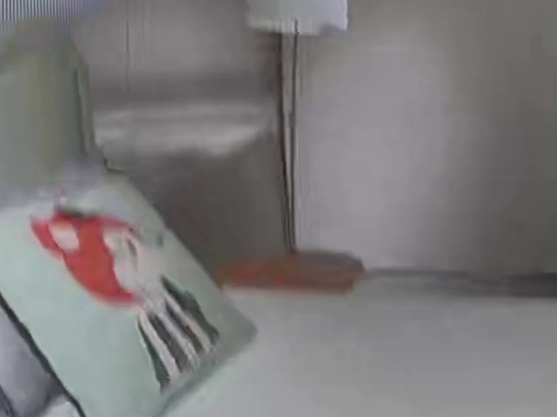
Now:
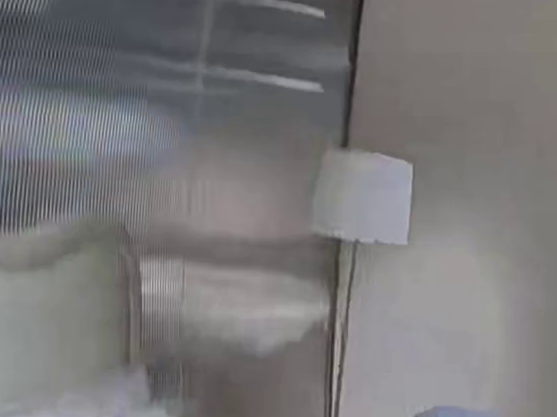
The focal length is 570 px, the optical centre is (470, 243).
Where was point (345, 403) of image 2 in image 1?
[302, 203]
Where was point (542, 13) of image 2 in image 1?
out of view
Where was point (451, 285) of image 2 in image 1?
[394, 74]
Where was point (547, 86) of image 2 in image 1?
out of view
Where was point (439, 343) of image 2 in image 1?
[387, 132]
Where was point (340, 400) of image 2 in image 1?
[297, 201]
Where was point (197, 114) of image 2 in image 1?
out of view
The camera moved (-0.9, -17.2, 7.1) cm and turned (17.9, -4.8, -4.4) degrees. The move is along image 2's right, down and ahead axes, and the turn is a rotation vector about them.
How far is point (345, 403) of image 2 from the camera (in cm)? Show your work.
Match in image 1: (302, 203)
Lens distortion: too large to triangulate
Estimated depth ≈ 266.3 cm
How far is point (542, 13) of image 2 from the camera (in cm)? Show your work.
Match in image 1: out of view, so can't triangulate
Estimated depth ≈ 265.4 cm
